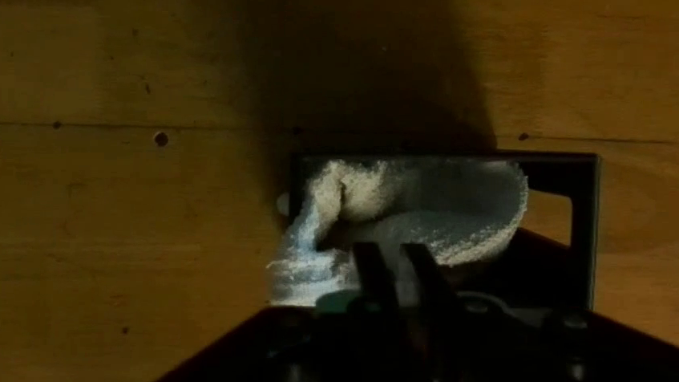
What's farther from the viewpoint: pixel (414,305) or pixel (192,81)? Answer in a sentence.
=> Pixel (192,81) is further.
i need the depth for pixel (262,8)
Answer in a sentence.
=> It's roughly 14.9 inches from the lens.
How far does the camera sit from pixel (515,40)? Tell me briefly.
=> 15.4 inches or so.
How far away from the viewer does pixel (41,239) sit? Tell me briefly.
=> Approximately 15.0 inches.
